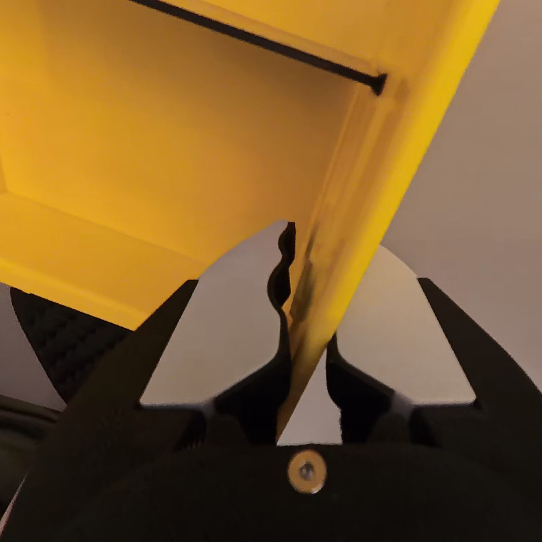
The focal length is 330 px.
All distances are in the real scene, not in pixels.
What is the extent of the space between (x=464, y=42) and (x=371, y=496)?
0.07 m

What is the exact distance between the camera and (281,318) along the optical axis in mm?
84

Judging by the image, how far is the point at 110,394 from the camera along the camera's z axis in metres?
0.07

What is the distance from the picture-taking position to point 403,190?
62 mm

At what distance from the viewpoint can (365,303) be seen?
0.09 metres

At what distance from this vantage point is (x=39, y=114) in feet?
0.61

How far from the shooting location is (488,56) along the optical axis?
0.11 metres

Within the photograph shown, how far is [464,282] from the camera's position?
0.17 m

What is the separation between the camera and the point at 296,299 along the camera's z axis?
0.12 metres

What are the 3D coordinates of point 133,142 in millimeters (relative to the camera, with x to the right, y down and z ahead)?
(-70, -69, 179)

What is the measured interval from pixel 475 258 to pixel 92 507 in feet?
0.56

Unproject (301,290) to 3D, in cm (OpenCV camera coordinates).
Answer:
(1.3, 0.7, 12.0)

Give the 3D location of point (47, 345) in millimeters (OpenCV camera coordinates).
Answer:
(-163, 53, 277)

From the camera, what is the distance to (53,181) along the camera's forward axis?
20.8cm

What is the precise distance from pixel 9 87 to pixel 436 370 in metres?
0.24
